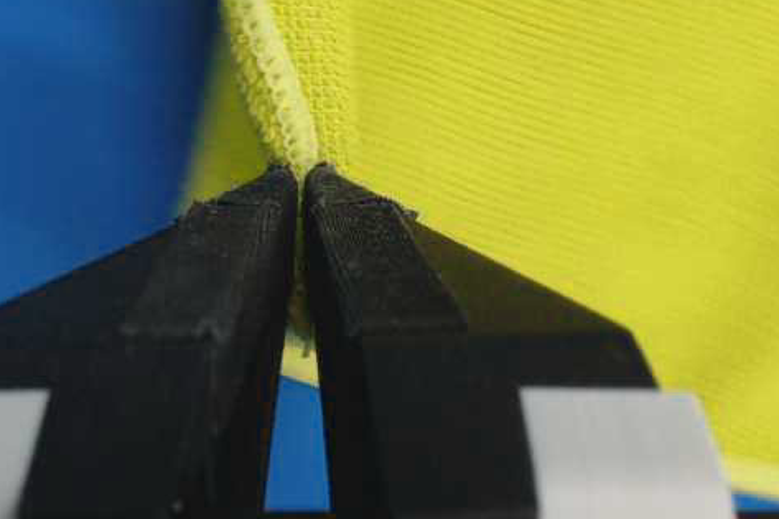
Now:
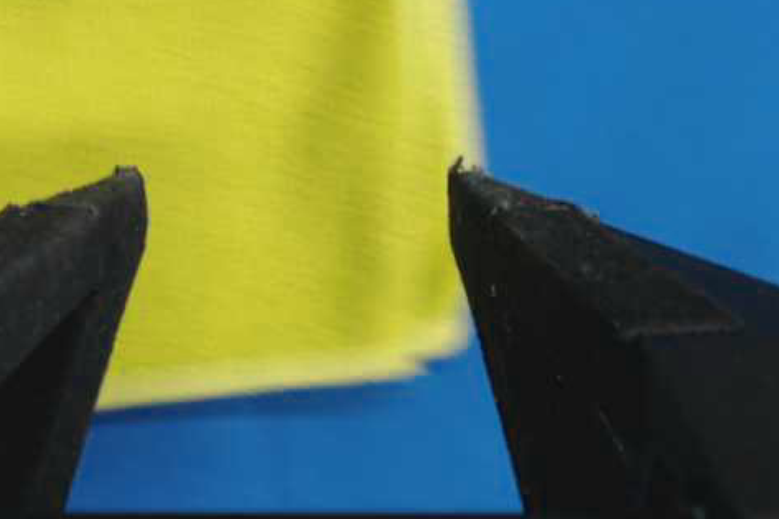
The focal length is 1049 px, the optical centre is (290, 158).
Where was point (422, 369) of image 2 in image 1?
out of view
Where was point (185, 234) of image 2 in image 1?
out of view
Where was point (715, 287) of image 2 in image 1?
on the gripper
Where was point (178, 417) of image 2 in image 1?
out of view
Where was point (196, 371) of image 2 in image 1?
out of view
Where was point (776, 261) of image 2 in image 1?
out of view
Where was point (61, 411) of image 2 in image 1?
on the gripper
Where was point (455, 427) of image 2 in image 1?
out of view
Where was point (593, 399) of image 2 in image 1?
on the gripper
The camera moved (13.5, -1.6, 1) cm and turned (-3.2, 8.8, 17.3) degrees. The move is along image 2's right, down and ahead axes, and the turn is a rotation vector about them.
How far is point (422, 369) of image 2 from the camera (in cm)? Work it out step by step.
Same point in image 1: out of view, so can't triangulate
Depth ≈ 23.6 cm
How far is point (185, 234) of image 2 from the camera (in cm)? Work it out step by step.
Same point in image 1: out of view, so can't triangulate
Depth ≈ 22.3 cm
